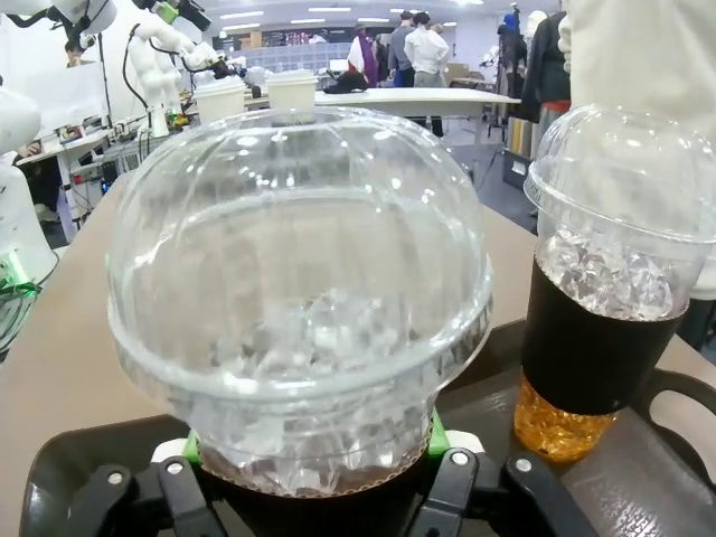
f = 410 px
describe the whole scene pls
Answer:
Two clear plastic cups with dome lids and dark sleeves are in the foreground at a dark tray on a tan table, the nearer one between the gripper's black fingers. White robot arms stand on the left, and a person in light-coloured clothing is close by on the right. Further back there are white cups, a white table and several people standing in a bright room.
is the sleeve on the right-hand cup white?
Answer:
No, it's black.
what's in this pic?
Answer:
A gripper is holding a clear dome-lidded cup over a dark tray, with another sleeved cup beside it and a busy robot lab behind.
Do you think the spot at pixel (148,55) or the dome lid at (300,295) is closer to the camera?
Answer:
the dome lid at (300,295)
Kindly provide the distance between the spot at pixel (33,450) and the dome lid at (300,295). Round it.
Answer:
~0.3 m
